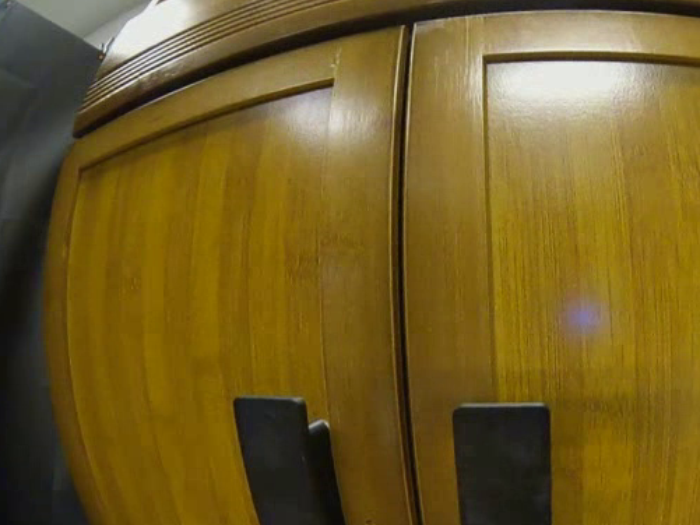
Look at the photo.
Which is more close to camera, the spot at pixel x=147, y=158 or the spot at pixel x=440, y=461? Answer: The spot at pixel x=440, y=461.
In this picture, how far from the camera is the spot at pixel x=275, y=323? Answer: 21 cm.
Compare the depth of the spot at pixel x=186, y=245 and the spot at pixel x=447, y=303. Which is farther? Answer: The spot at pixel x=186, y=245.
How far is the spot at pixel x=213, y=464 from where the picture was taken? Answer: 22 cm.
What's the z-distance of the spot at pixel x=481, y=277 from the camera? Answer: 17 cm.
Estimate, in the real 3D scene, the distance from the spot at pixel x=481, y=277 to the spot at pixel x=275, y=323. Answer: 10 cm.
